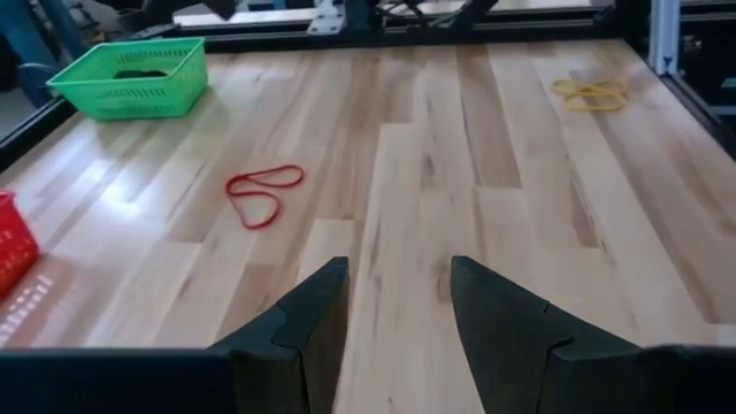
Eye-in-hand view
Measure how far the red basket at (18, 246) is from the gripper's fingertips.
=> 0.341 m from the fingertips.
